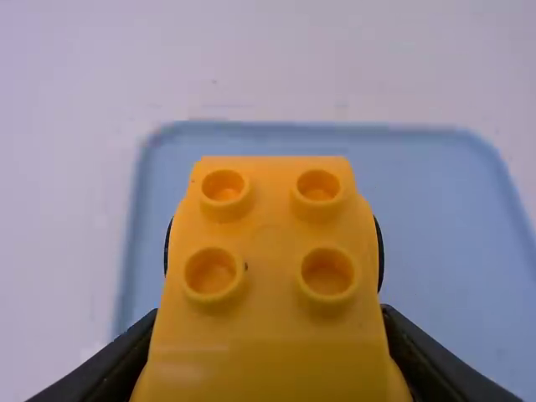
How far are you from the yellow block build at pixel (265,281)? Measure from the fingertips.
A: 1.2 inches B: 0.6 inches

A: 1.2 inches

